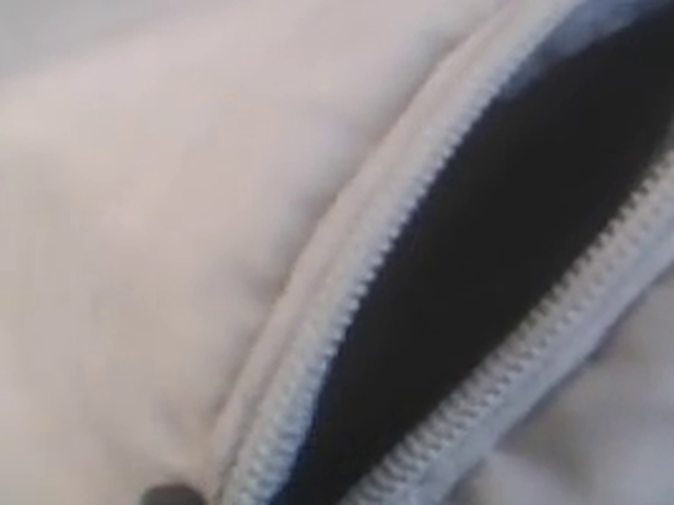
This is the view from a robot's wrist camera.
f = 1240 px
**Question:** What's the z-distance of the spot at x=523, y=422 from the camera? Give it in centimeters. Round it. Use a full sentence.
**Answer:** Measured from the camera, the spot at x=523, y=422 is 12 cm away.

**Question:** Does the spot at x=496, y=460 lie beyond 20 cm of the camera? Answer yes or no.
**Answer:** no

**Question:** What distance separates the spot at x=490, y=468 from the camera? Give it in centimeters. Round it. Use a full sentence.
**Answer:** The range from the camera to the spot at x=490, y=468 is 12 cm.

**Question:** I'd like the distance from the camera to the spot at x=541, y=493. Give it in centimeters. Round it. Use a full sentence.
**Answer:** The spot at x=541, y=493 appears at a camera distance of 12 cm.

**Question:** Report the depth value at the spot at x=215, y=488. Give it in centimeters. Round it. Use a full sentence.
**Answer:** The distance from the camera to the spot at x=215, y=488 comes out to 11 cm.

